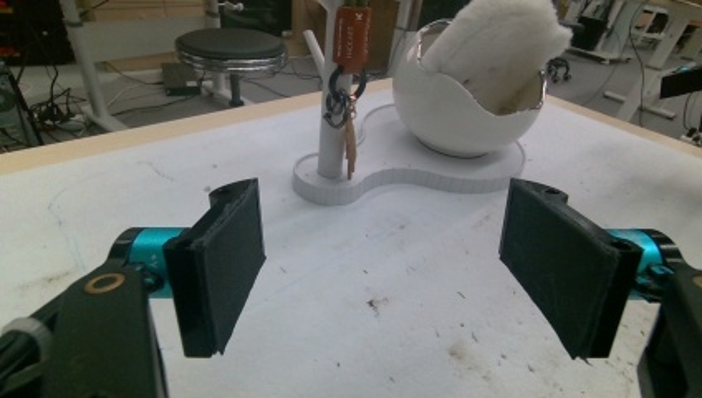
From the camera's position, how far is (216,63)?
95.9 centimetres

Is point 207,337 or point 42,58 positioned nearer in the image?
point 207,337

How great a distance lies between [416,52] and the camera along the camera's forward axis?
300 millimetres

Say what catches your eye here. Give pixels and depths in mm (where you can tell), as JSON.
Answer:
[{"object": "round white bowl", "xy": [464, 116], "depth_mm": 288}, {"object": "white stand", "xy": [398, 176], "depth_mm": 310}, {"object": "keyring", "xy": [343, 92]}]

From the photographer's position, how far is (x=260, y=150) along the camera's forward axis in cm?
33.0

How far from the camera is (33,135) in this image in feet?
4.10

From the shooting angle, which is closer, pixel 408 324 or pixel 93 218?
pixel 408 324

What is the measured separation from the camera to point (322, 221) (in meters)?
0.26

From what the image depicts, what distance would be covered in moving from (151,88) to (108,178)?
6.609ft

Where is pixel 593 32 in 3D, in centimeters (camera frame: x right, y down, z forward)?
(241.7, -166.2, 355.4)

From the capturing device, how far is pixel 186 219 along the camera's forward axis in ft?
0.80

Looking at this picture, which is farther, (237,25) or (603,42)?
(603,42)

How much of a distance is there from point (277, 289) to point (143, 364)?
164mm

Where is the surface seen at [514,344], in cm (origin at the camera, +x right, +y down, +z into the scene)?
(8.9, 7.9, 19.6)

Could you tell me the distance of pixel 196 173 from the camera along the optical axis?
0.950 feet

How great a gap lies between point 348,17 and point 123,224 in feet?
0.63

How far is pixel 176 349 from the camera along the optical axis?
0.563 ft

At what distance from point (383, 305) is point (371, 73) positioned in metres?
2.53
